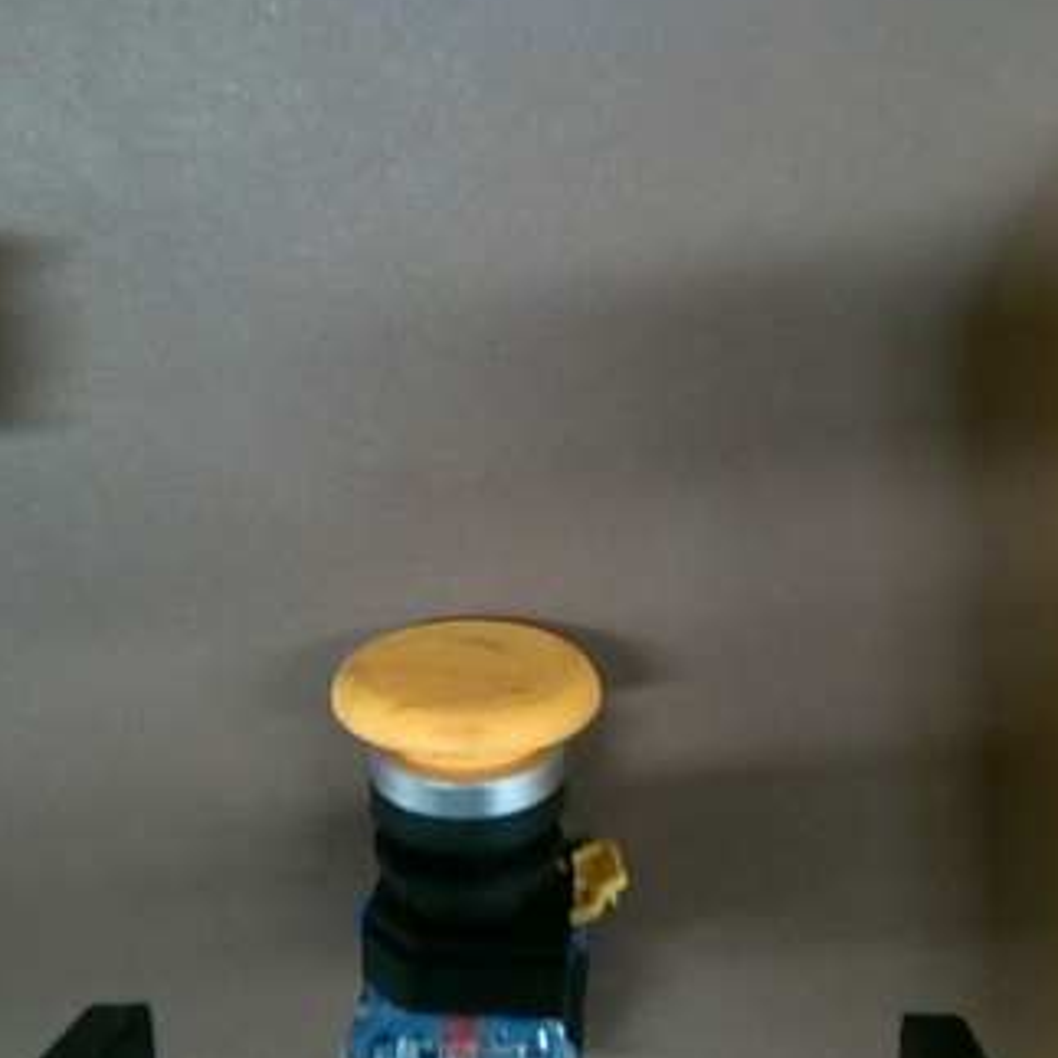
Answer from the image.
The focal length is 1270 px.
Query: How wide is the round yellow-orange cap at (x=460, y=699) where the fingers would close on it?
A. 38 mm
B. 82 mm
C. 17 mm
D. 180 mm
Result: A
Query: In this picture, how far from the camera is the round yellow-orange cap at (x=460, y=699)?
A. 300 mm
B. 177 mm
Result: B
